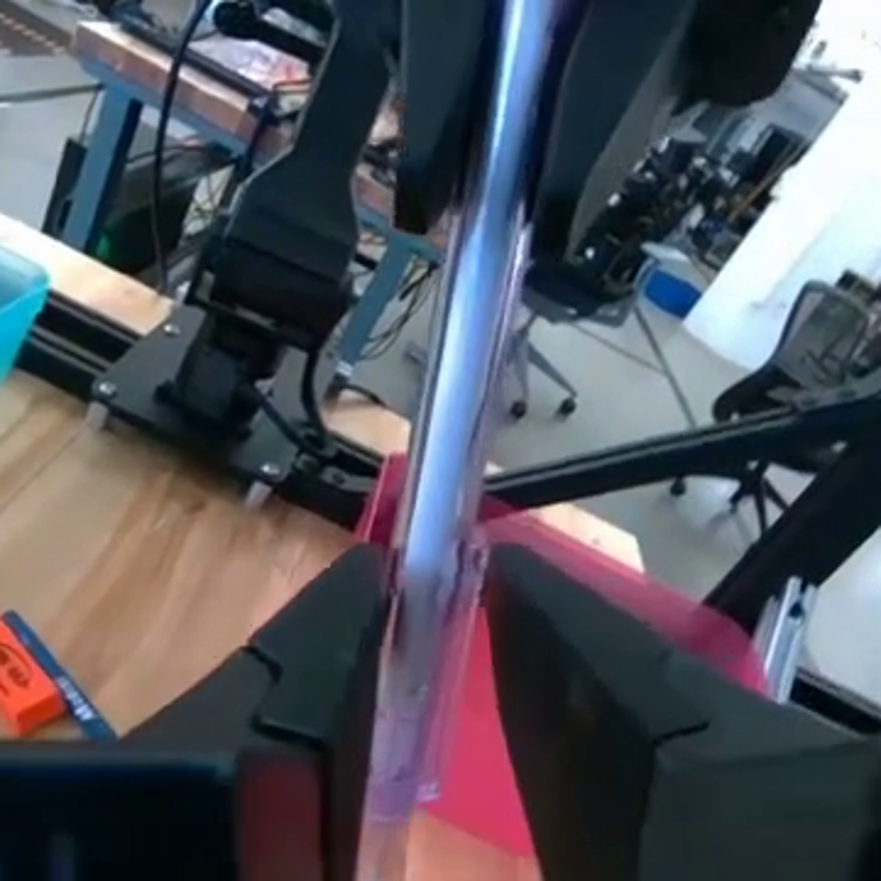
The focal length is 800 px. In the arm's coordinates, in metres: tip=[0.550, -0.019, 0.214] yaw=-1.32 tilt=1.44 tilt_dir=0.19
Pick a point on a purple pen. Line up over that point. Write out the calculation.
Purple pen: pixel (458, 368)
Going straight down, the gripper lands at: (448, 586)
Offset right in the picture ≈ -0.013 m
Offset up in the picture ≈ 0.000 m
Picture right, in the arm's axes = (cos(yaw), sin(yaw)) = (cos(-1.32), sin(-1.32)) = (0.248, -0.969)
Picture up, in the arm's axes = (-sin(yaw), cos(yaw)) = (0.969, 0.248)
Move = offset right · picture right + offset up · picture up = -0.013 · (0.248, -0.969) + 0.000 · (0.969, 0.248) = (-0.003, 0.013) m
New position = tip + move = (0.550, -0.019) + (-0.003, 0.013) = (0.547, -0.006) m
Length of the move = √((-0.003)² + 0.013²) = 0.013 m
Lined up to begin with (within 0.02 m)? 0.013 < 0.02, so yes
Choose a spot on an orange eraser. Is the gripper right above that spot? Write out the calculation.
Orange eraser: pixel (25, 679)
Going straight down, the gripper lands at: (448, 586)
Offset right in the picture ≈ -0.067 m
Offset up in the picture ≈ 0.150 m (measured in the arm's xy plane; from this camera angle, the point appears below the landing spot)
Picture right, in the arm's axes = (cos(yaw), sin(yaw)) = (cos(-1.32), sin(-1.32)) = (0.248, -0.969)
Picture up, in the arm's axes = (-sin(yaw), cos(yaw)) = (0.969, 0.248)
Move = offset right · picture right + offset up · picture up = -0.067 · (0.248, -0.969) + 0.150 · (0.969, 0.248) = (0.129, 0.102) m
New position = tip + move = (0.550, -0.019) + (0.129, 0.102) = (0.679, 0.083) m
Length of the move = √(0.129² + 0.102²) = 0.164 m
Lined up (within 0.02 m)? 0.164 ≥ 0.02, so no
